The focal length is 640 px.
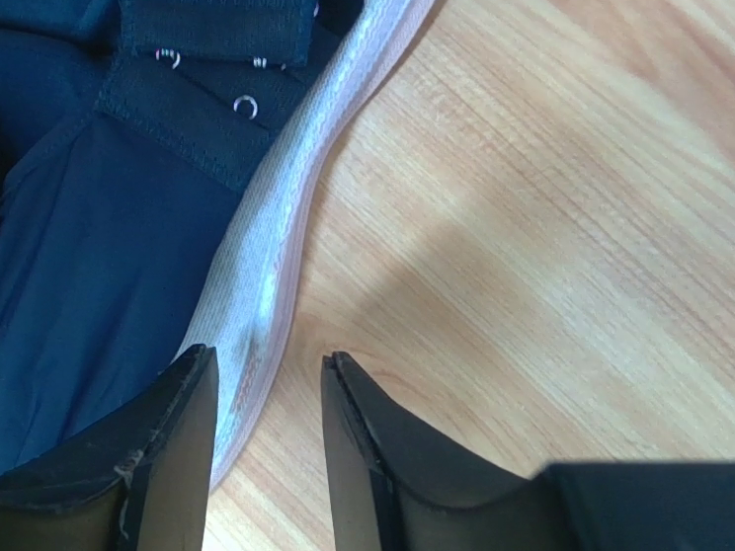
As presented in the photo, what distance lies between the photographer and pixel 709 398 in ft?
0.491

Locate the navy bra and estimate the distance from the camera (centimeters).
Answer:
[45,249], 15.0 centimeters

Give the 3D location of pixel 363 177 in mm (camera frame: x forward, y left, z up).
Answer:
(150, 2, 23)

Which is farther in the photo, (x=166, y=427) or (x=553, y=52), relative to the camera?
(x=553, y=52)

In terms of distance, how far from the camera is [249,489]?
17.4 centimetres

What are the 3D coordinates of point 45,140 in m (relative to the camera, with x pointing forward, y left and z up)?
(0.148, 0.080, 0.034)

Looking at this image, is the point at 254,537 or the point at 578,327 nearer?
the point at 578,327

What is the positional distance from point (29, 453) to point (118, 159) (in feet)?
0.275

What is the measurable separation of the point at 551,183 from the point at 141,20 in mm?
97

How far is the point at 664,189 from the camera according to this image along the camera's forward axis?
0.464 feet

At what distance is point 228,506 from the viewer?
17.6 centimetres

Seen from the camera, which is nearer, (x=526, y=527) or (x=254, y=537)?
(x=526, y=527)

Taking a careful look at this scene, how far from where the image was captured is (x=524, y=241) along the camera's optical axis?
148mm

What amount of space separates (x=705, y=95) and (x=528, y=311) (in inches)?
2.16

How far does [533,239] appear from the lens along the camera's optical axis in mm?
147

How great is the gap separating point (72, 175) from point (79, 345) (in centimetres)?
4.3

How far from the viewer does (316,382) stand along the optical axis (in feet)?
0.536

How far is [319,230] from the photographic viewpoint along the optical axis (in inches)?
6.07
